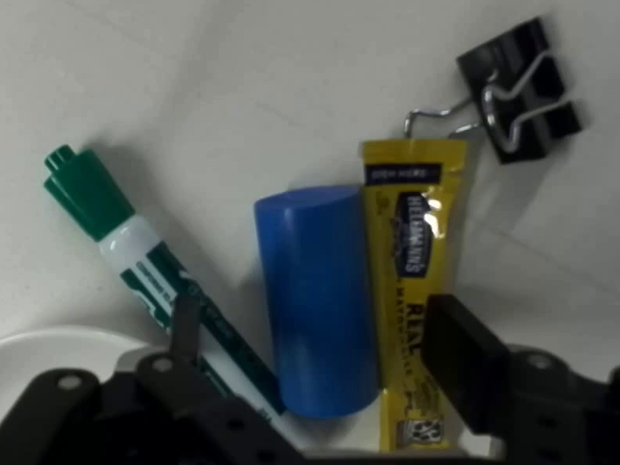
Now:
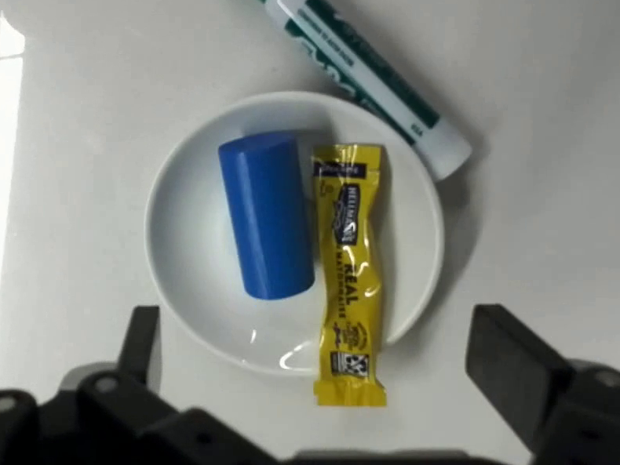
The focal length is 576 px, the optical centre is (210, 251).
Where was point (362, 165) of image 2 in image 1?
hidden
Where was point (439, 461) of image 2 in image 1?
on the gripper
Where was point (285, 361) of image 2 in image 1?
out of view
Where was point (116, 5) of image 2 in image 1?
out of view
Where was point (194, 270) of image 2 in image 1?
out of view
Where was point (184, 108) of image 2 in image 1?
out of view
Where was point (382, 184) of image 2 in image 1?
hidden
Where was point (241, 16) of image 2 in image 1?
[77, 234]
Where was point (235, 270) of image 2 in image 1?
out of view
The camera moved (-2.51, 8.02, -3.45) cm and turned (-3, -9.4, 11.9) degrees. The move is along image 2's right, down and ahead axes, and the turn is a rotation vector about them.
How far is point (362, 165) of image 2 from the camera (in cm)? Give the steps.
In image 1: hidden, so can't triangulate
Depth ≈ 22.4 cm
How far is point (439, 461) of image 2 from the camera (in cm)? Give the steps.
In image 1: it moves with the camera, so can't triangulate
Depth ≈ 9.5 cm
